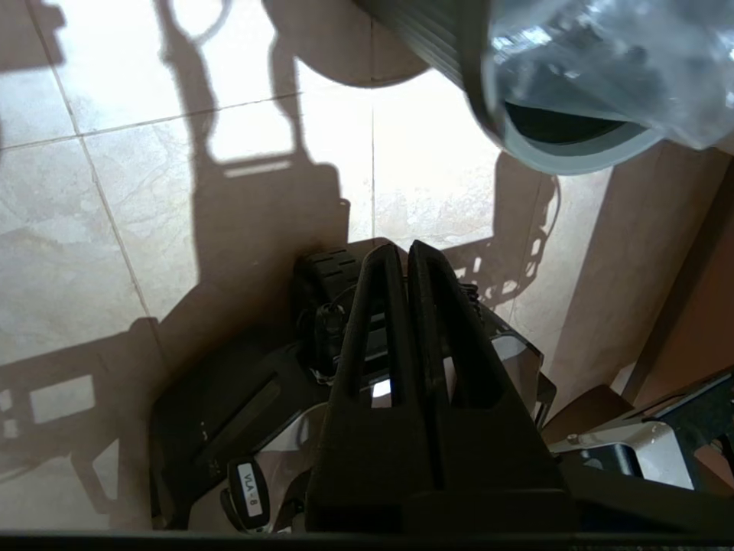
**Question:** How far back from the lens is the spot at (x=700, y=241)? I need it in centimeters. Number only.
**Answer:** 115.9

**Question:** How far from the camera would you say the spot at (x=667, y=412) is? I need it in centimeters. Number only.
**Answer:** 45.7

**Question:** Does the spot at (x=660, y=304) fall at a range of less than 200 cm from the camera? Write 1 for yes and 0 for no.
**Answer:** 1

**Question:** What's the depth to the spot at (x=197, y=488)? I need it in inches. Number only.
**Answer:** 17.5

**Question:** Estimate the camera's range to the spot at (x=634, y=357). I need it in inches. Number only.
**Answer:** 55.0

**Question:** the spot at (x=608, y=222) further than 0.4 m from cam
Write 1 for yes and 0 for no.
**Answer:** 1

